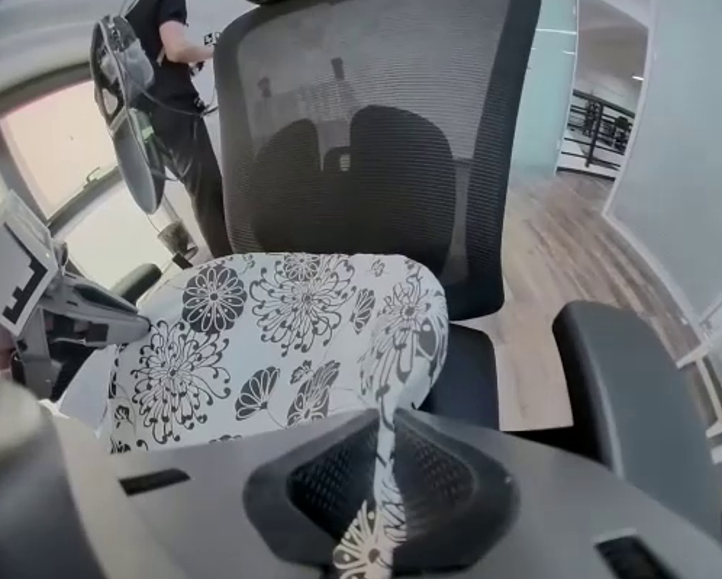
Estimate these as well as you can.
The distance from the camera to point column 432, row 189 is 24 cm.
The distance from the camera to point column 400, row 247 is 29 cm.
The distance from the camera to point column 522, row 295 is 82 cm.
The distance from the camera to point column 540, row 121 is 133 cm.
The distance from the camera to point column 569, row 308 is 10 cm.
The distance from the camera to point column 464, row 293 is 29 cm.
